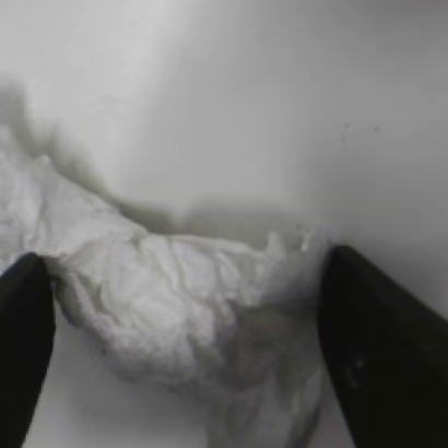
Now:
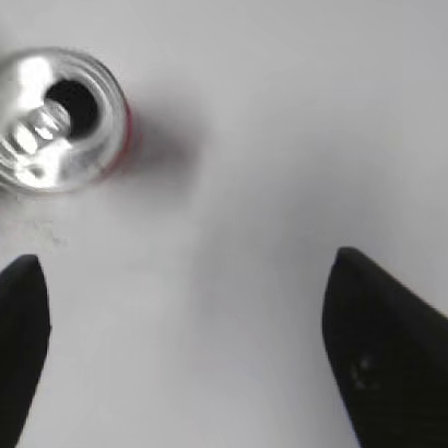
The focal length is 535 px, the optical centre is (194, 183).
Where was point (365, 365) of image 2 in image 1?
on the gripper
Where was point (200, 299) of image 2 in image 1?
out of view
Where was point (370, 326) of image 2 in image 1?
on the gripper
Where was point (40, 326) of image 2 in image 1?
on the gripper
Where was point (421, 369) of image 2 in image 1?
on the gripper
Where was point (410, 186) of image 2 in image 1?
out of view
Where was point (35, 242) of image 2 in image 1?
out of view
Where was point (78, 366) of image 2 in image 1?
out of view
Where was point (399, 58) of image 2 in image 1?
out of view
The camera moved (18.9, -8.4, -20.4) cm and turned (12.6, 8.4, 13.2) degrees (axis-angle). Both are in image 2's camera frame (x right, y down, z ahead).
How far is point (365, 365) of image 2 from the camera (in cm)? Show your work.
Match in image 1: it moves with the camera, so can't triangulate
Estimated depth ≈ 10.0 cm
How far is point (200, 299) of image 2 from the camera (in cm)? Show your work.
Match in image 1: out of view, so can't triangulate
Estimated depth ≈ 32.3 cm
